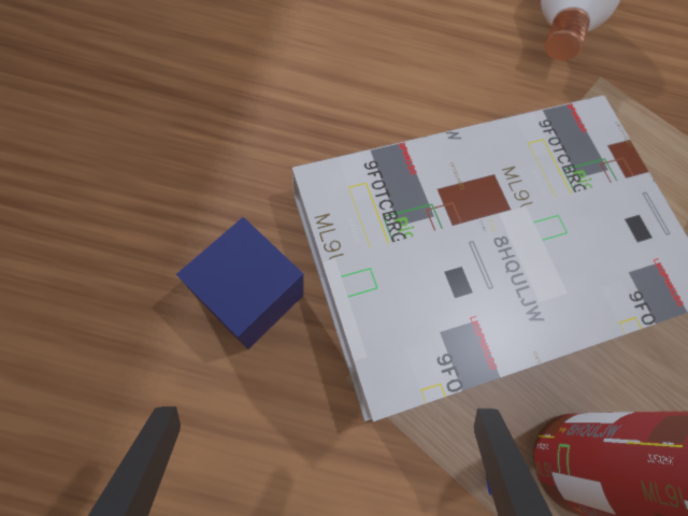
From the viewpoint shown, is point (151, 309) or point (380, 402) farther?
point (151, 309)

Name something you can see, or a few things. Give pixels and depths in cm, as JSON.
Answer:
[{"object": "cube", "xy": [244, 282], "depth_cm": 23.5}, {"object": "can", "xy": [615, 462], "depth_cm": 19.1}, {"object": "bulb", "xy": [573, 24], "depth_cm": 32.3}, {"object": "book", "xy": [489, 251], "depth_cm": 26.7}]

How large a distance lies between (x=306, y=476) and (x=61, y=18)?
36.1 centimetres

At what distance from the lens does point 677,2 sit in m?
0.398

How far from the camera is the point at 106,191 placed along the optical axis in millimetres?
294

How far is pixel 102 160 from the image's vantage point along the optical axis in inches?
11.85

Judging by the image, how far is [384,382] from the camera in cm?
23.7

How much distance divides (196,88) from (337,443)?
25.6cm

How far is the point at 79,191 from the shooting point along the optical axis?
292 mm

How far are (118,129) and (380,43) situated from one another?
0.664 feet

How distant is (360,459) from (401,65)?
279mm

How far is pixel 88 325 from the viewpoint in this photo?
0.871 feet

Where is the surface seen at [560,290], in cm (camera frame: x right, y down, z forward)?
(12.4, 1.9, 26.2)

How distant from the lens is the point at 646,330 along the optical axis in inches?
11.56

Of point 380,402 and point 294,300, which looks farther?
point 294,300

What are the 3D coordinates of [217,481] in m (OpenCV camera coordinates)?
(-0.068, 0.119, 0.245)

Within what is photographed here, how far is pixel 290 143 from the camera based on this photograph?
0.318 m

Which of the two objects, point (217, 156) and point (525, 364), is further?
point (217, 156)
